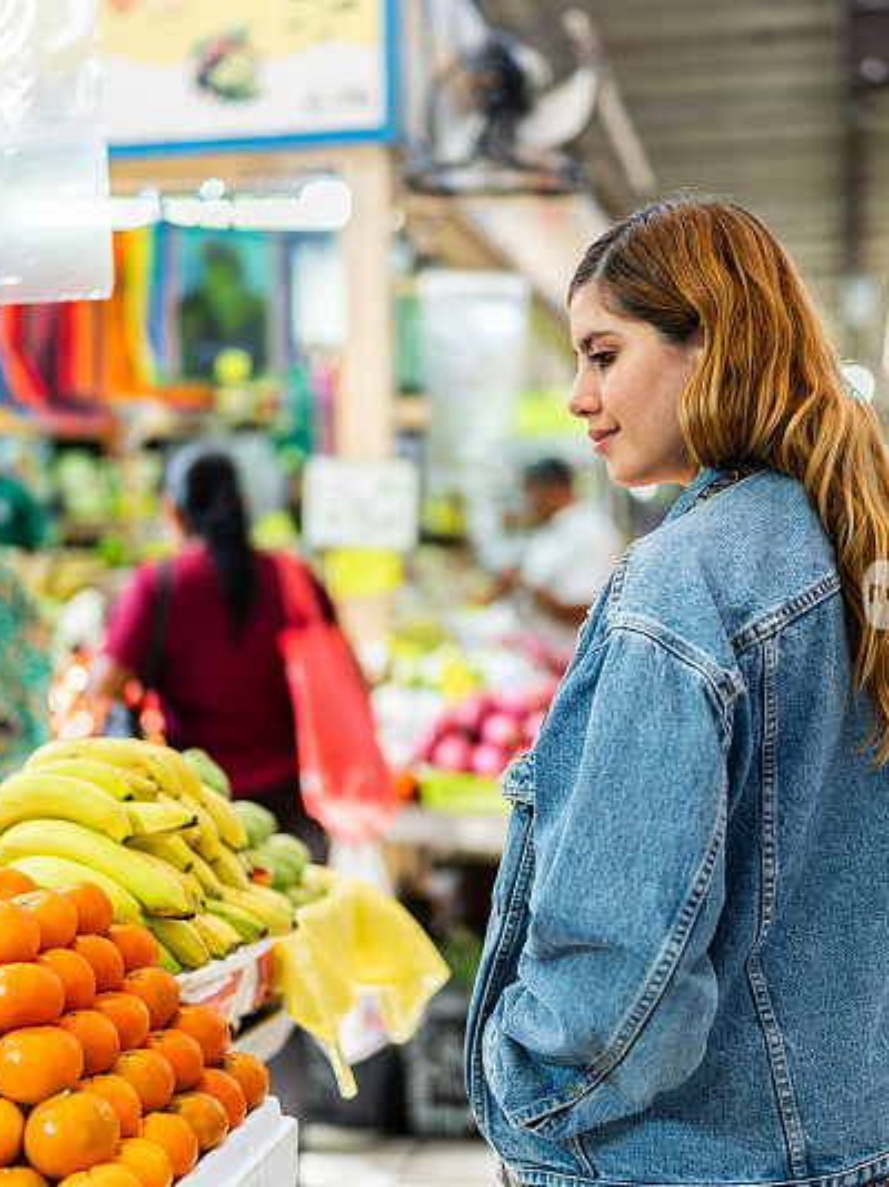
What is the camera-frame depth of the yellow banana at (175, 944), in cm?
200.8
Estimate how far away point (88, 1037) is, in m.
1.565
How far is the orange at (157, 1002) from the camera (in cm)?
175.6
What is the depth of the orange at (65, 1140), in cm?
144.9
